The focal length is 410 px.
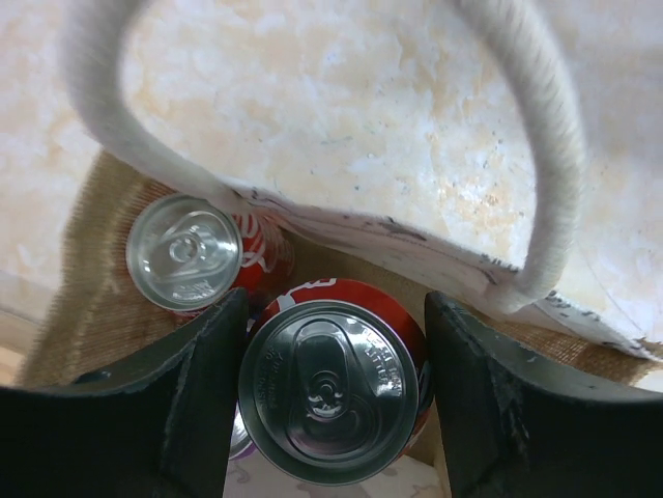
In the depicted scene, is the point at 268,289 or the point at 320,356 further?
the point at 268,289

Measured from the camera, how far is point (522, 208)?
28.8cm

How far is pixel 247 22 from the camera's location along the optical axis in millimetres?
315

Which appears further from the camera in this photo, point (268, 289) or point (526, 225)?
point (526, 225)

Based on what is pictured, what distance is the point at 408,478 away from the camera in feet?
0.877

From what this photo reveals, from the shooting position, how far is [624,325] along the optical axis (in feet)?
0.906

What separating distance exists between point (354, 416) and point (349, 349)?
0.019 m

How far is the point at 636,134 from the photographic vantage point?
0.286 m

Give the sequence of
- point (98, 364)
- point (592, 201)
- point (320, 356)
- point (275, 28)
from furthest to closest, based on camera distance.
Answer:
1. point (275, 28)
2. point (592, 201)
3. point (98, 364)
4. point (320, 356)

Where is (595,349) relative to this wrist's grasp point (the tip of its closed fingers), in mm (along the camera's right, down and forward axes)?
(96, 18, 2)

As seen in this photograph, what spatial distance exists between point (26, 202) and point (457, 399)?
35.6 cm

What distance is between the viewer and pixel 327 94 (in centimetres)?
30.6

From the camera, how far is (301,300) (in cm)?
12.3

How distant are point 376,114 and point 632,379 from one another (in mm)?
233

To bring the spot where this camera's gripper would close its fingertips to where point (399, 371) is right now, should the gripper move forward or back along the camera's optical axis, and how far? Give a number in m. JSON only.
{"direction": "back", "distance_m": 0.031}

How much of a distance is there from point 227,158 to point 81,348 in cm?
17.8

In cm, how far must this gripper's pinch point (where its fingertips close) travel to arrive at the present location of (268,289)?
7.7

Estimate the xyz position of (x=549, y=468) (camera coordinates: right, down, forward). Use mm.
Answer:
(33, 34, 62)

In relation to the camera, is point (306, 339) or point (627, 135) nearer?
point (306, 339)

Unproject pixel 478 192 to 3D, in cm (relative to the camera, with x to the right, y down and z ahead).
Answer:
(10.2, -4.1, 29.1)

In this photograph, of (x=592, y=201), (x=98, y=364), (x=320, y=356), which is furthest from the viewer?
(x=592, y=201)

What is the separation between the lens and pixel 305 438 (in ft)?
0.387

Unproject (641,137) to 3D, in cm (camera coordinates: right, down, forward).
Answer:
(21.8, -8.0, 28.6)

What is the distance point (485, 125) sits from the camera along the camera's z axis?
0.295 m

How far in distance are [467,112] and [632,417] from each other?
0.285 m

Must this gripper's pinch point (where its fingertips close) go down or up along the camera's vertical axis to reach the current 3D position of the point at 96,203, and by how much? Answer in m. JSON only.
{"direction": "up", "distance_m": 0.037}
